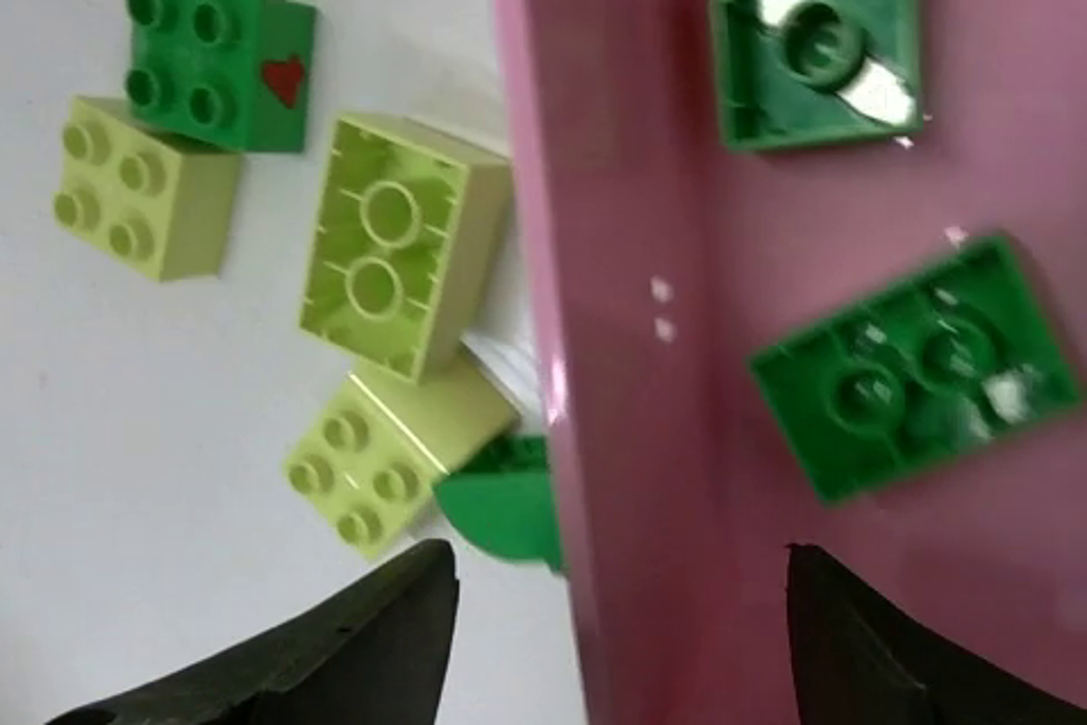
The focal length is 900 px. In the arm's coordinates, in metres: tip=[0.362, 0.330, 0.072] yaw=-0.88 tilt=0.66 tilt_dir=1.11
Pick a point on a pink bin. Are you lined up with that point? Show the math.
Pink bin: at (656, 137)
Where the gripper would land if lowered straight down: (617, 562)
Gap right in the picture ≈ 0.001 m
Gap up in the picture ≈ 0.068 m
Picture right, in the arm's axes = (cos(yaw), sin(yaw)) = (cos(-0.88), sin(-0.88)) = (0.637, -0.771)
Picture up, in the arm's axes = (-sin(yaw), cos(yaw)) = (0.771, 0.637)
Move = gap right × picture right + gap up × picture up = 0.001 × (0.637, -0.771) + 0.068 × (0.771, 0.637) = (0.053, 0.043) m
Goal = tip + move = (0.362, 0.330) + (0.053, 0.043) = (0.415, 0.373) m
Length of the move = √(0.053² + 0.043²) = 0.068 m
Lined up (within 0.02 m)? 0.068 ≥ 0.02, so no
